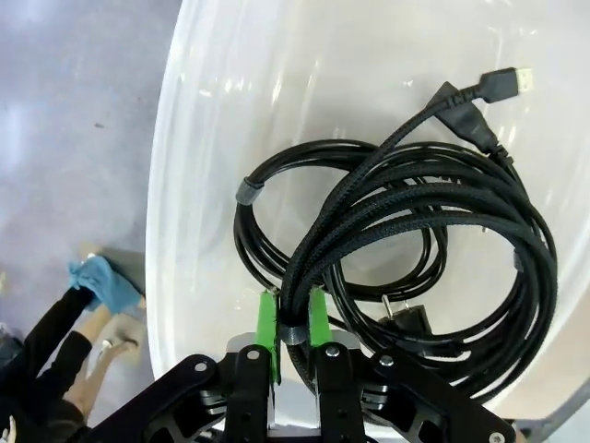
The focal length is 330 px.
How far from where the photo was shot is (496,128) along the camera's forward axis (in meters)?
0.20

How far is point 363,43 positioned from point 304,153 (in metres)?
0.08

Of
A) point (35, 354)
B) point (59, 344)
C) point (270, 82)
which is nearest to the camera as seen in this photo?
point (270, 82)

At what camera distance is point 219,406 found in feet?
0.32

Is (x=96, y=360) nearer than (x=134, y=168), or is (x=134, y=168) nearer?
(x=134, y=168)

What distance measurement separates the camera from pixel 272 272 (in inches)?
9.01

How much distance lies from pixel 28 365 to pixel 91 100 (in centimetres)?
102.9

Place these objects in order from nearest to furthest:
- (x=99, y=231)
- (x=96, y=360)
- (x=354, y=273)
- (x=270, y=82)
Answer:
1. (x=270, y=82)
2. (x=354, y=273)
3. (x=99, y=231)
4. (x=96, y=360)

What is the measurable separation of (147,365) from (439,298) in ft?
5.93

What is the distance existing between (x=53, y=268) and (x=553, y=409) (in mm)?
2013

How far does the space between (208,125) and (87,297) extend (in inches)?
56.12

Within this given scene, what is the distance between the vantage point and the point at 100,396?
1.85m

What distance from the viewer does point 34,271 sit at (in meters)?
1.47

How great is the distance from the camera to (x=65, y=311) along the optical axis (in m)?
1.11

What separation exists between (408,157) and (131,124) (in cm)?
120.6

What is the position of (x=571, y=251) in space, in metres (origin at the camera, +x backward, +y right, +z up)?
(-0.242, 0.268, -0.023)

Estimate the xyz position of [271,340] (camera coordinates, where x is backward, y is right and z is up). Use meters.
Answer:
(-0.115, -0.008, -0.040)

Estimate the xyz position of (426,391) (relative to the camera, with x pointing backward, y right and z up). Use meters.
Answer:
(-0.084, 0.039, -0.048)

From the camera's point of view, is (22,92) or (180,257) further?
(22,92)

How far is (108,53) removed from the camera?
0.99 meters

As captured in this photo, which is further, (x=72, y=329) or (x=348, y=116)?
(x=72, y=329)

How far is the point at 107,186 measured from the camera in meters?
1.22

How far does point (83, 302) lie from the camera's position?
3.950 feet
